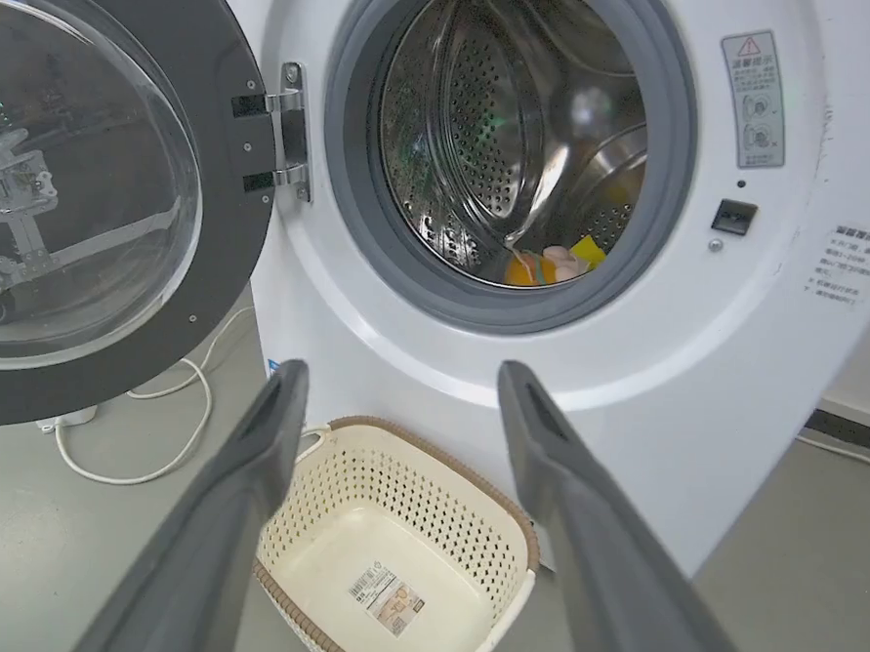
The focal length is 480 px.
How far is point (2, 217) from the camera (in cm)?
34.5
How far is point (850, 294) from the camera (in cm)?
28.8
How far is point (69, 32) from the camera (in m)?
0.318
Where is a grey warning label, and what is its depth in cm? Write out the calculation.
Location: (749, 50)
Opposite edges: (747, 34), (765, 167)
Span in pixels = √((765 − 747)² + (167 − 34)²) = 134 px
Real span ≈ 8.1 cm
Distance from the camera = focal length × real span ÷ span in pixels = 480 × 8.1 ÷ 134 = 29.0 cm
